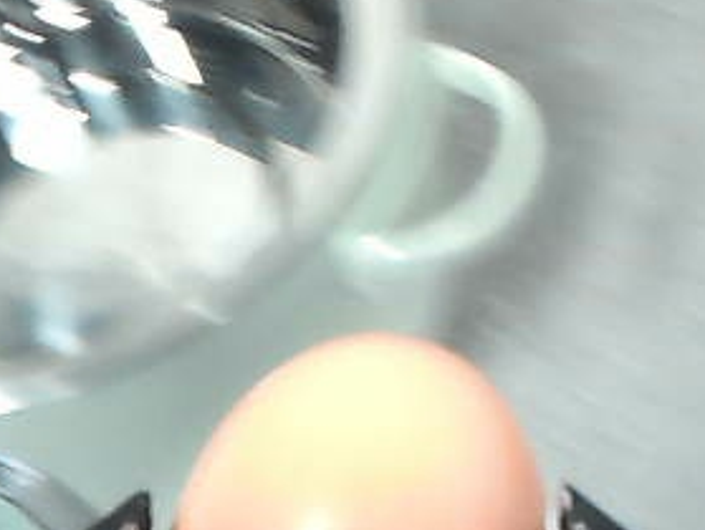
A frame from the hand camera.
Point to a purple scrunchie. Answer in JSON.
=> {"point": null}
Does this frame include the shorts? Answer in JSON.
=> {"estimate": false}
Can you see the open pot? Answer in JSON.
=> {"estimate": true}
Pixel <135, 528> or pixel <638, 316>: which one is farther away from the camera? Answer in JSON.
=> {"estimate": "pixel <638, 316>"}
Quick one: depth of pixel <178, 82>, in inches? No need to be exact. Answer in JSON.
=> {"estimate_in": 17}
